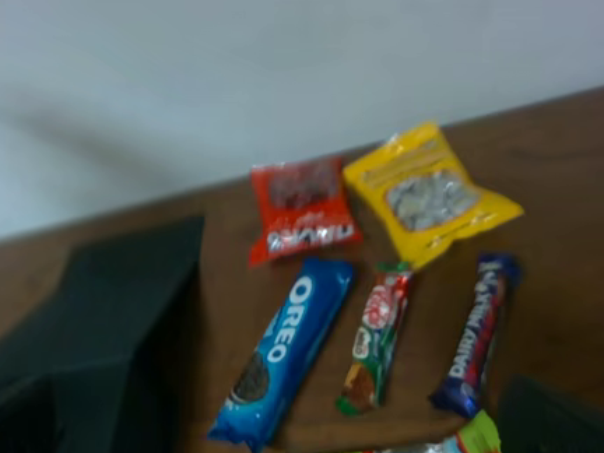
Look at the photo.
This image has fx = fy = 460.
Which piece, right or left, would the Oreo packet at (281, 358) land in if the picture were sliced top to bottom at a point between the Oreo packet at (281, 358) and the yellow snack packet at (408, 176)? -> left
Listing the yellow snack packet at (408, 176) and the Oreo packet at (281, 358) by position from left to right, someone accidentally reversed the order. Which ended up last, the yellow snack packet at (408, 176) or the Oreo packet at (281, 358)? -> the Oreo packet
